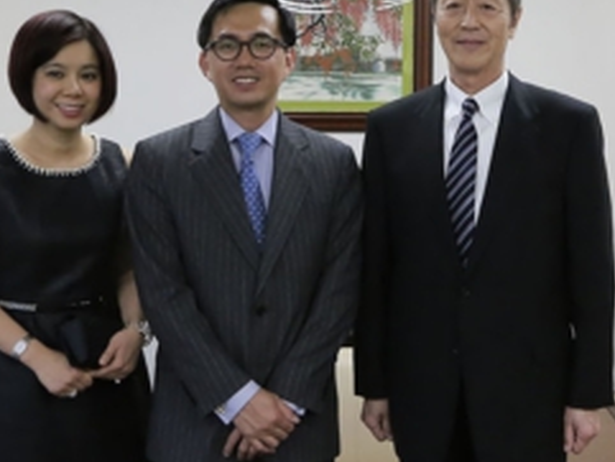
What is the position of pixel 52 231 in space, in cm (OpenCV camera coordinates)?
(-49, 0, 220)

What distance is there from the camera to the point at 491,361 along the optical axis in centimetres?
208

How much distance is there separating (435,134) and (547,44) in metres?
2.56

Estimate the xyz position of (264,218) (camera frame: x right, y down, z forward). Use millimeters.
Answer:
(-79, -22, 2099)

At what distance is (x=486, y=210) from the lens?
2074 mm

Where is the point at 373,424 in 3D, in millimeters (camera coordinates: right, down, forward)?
(127, 374, 2215)

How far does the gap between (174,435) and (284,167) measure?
1.73 ft

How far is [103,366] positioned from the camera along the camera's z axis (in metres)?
2.22

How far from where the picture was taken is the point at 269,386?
207cm

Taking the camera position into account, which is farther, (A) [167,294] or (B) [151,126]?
(B) [151,126]

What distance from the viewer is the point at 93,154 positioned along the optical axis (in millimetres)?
2274

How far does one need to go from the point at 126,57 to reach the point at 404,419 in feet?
8.64

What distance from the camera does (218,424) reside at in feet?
6.77

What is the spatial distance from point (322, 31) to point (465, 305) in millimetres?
2498

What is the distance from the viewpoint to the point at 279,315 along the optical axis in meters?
2.07

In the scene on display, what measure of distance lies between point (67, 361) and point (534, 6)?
9.43ft

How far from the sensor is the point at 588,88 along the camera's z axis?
455cm

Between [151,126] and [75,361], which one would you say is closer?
[75,361]

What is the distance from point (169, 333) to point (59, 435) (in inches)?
13.6

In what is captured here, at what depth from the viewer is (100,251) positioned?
224 centimetres
